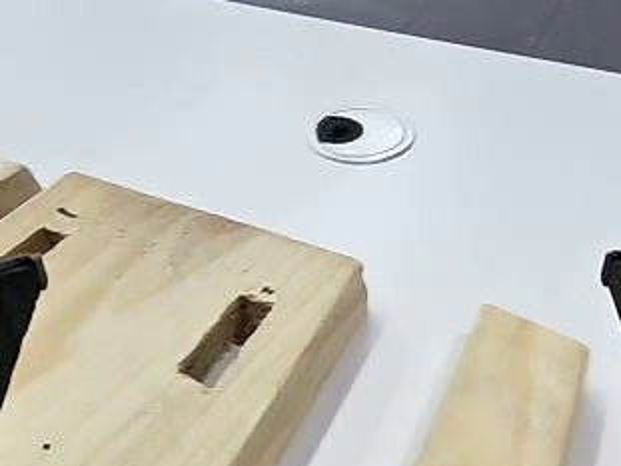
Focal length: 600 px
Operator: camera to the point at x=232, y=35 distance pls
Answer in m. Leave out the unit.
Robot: 0.431
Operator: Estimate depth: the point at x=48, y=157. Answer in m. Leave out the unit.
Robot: 0.319
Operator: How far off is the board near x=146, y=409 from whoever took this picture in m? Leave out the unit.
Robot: 0.165
